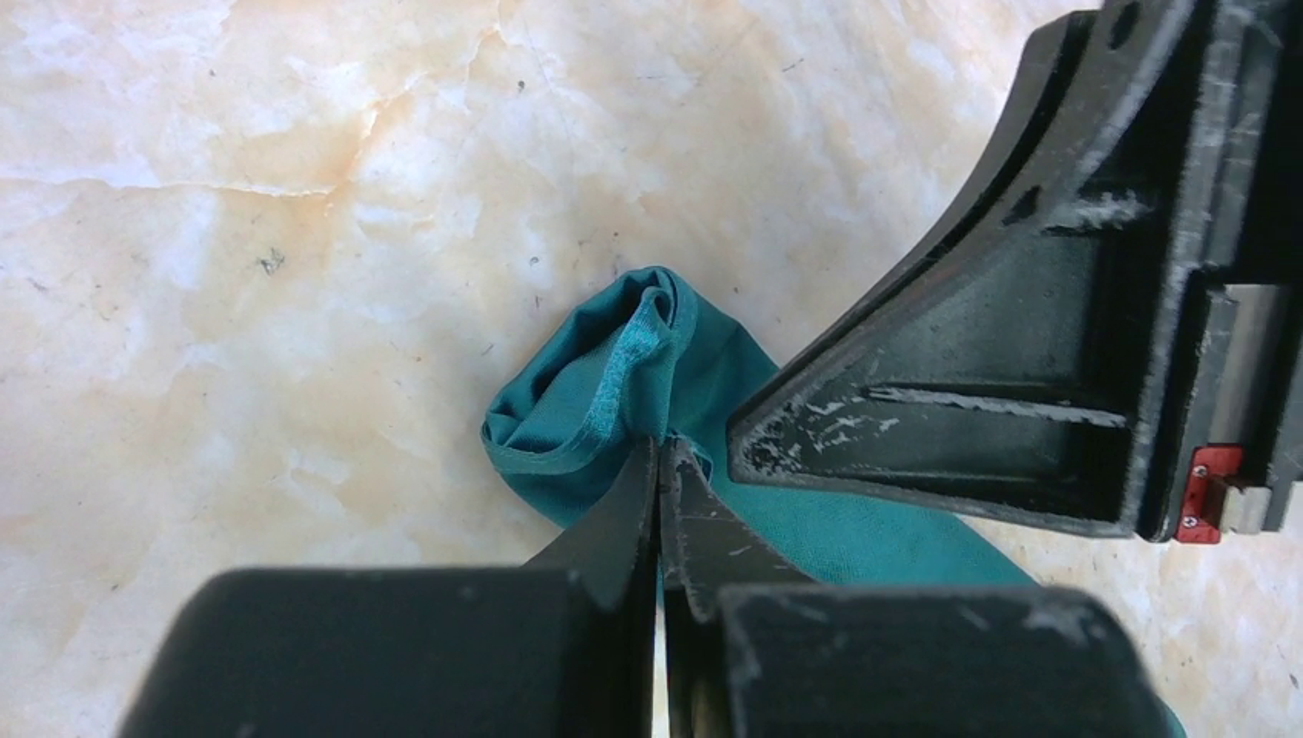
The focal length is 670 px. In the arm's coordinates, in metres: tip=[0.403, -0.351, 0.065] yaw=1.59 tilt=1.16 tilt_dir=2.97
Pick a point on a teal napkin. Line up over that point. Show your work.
Teal napkin: at (615, 385)
Where the gripper would land: (601, 473)
Error right in the image ≈ -0.013 m, ignoring height (the point only appears right of the landing spot because of the viewpoint)
Error up in the image ≈ 0.014 m
Image right, in the arm's axes = (cos(yaw), sin(yaw)) = (cos(1.59), sin(1.59)) = (-0.019, 1.000)
Image up, in the arm's axes = (-sin(yaw), cos(yaw)) = (-1.000, -0.019)
Move = error right × image right + error up × image up = -0.013 × (-0.019, 1.000) + 0.014 × (-1.000, -0.019) = (-0.014, -0.013) m
Target = tip + move = (0.403, -0.351) + (-0.014, -0.013) = (0.389, -0.364) m
Distance to move = √((-0.014)² + (-0.013)²) = 0.019 m
Lined up before the move (within 0.02 m)? 0.019 < 0.02, so yes
